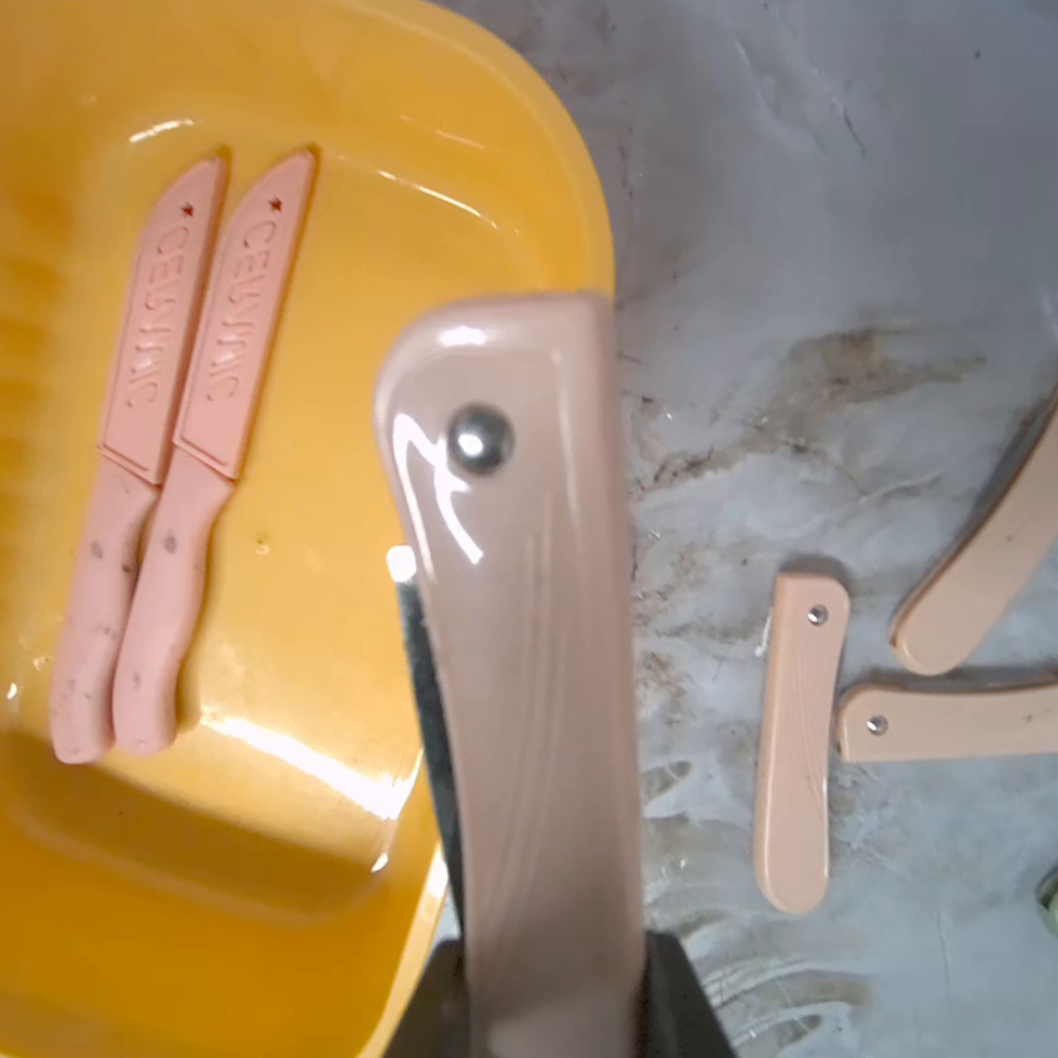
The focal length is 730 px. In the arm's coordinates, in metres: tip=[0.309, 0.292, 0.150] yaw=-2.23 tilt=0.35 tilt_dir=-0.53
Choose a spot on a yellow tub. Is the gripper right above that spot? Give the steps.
Yellow tub: pixel (144, 932)
Going straight down, the gripper lands at: (563, 976)
Error right in the image ~ -0.122 m
Error up in the image ~ -0.059 m, after correcting for the viewing angle (in raw pixels, the point is above the landing spot)
Image right, in the arm's axes = (cos(yaw), sin(yaw)) = (cos(-2.23), sin(-2.23)) = (-0.612, -0.790)
Image up, in the arm's axes = (-sin(yaw), cos(yaw)) = (0.790, -0.612)
Move = error right * image right + error up * image up = -0.122 * (-0.612, -0.790) + (-0.059) * (0.790, -0.612) = (0.028, 0.132) m
Goal = tip + move = (0.309, 0.292) + (0.028, 0.132) = (0.337, 0.424) m
Distance to move = sqrt(0.028**2 + 0.132**2) = 0.135 m
Lined up (within 0.02 m)? 0.135 >= 0.02, so no
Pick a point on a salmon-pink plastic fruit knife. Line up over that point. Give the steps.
Salmon-pink plastic fruit knife: pixel (158, 324)
Going straight down, the gripper lands at: (563, 976)
Error right in the image ~ -0.120 m
Error up in the image ~ 0.099 m
Image right, in the arm's axes = (cos(yaw), sin(yaw)) = (cos(-2.23), sin(-2.23)) = (-0.612, -0.790)
Image up, in the arm's axes = (-sin(yaw), cos(yaw)) = (0.790, -0.612)
Move = error right * image right + error up * image up = -0.120 * (-0.612, -0.790) + 0.099 * (0.790, -0.612) = (0.152, 0.034) m
Goal = tip + move = (0.309, 0.292) + (0.152, 0.034) = (0.461, 0.326) m
Distance to move = sqrt(0.152**2 + 0.034**2) = 0.156 m
Already lined up (within 0.02 m)? 0.156 >= 0.02, so no
